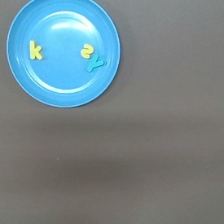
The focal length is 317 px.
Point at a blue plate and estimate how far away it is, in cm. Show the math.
Position in the image: (63, 84)
Edge pixels: (22, 8), (104, 91)
Apparent span = √((104 − 22)² + (91 − 8)²) = 117 px
Real span ≈ 19.9 cm
Distance = focal length × real span ÷ apparent span = 317 × 19.9 ÷ 117 = 53.9 cm
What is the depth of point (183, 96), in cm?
58.3
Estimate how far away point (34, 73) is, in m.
0.574
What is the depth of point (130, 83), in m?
0.580
